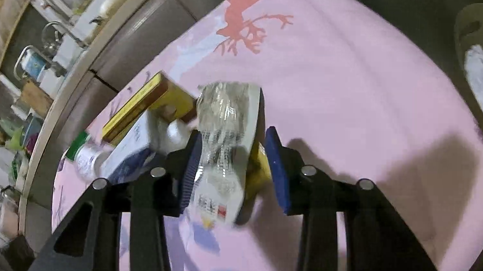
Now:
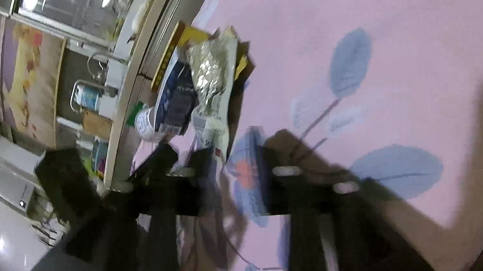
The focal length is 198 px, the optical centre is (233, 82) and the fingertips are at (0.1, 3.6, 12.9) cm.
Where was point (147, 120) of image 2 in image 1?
[90, 166]
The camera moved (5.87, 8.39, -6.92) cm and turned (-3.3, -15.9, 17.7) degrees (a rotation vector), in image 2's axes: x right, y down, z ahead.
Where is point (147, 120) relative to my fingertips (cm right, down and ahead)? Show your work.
Match in image 1: (90, 166)
Lens distortion: too large to triangulate
Estimated depth ≈ 31.5 cm
Right of the camera ≈ -14.9 cm
Down from the camera ≈ 6.6 cm
From the fingertips = (right, down, depth) - fingertips = (-14.9, 6.6, 31.5) - (0.1, 3.6, 12.9) = (-15.0, 3.0, 18.6) cm
Between the fingers? no
